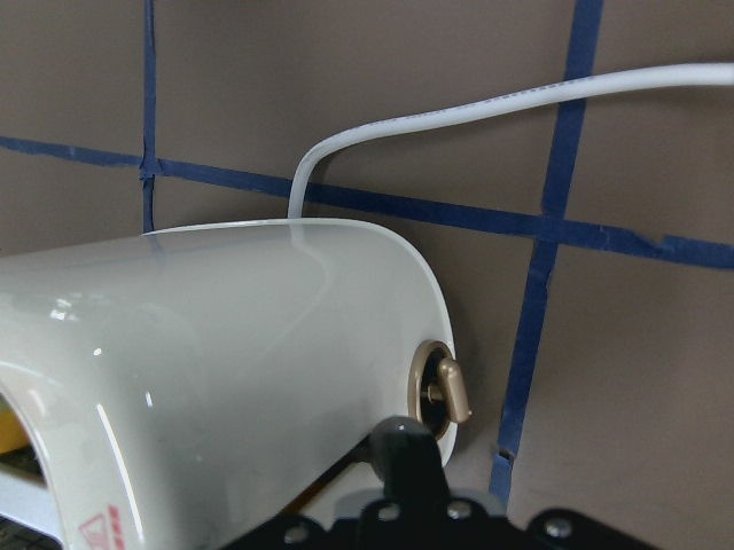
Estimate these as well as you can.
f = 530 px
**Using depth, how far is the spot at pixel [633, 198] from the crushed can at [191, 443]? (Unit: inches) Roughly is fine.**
not in view

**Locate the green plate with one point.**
not visible

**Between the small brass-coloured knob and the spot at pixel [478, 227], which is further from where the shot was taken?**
spot at pixel [478, 227]

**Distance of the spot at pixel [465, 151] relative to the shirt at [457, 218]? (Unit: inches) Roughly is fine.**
no shirt visible

